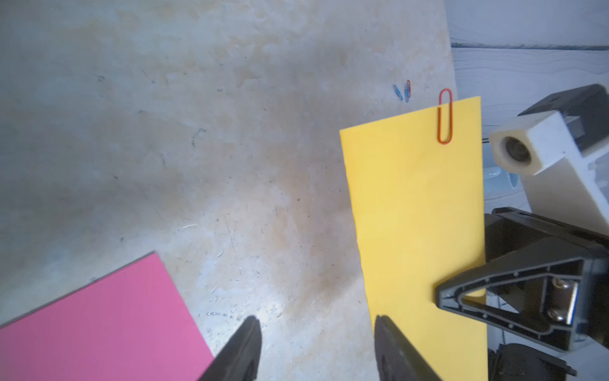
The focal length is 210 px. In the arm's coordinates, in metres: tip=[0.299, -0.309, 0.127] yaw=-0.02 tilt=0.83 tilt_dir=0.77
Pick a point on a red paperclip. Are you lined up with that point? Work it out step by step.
Red paperclip: pixel (445, 120)
Going straight down, the gripper lands at: (234, 275)
Offset right in the picture: about 0.065 m
Offset up in the picture: about 0.093 m
Picture right, in the arm's axes = (cos(yaw), sin(yaw)) = (cos(-0.02), sin(-0.02)) = (1.000, -0.020)
Picture up, in the arm's axes = (-sin(yaw), cos(yaw)) = (0.020, 1.000)
Move = offset right * picture right + offset up * picture up = 0.065 * (1.000, -0.020) + 0.093 * (0.020, 1.000) = (0.067, 0.092) m
Target = tip + move = (0.299, -0.309) + (0.067, 0.092) = (0.366, -0.217) m
Length of the move = sqrt(0.067^2 + 0.092^2) = 0.114 m
Lined up (within 0.02 m)? 0.114 >= 0.02, so no
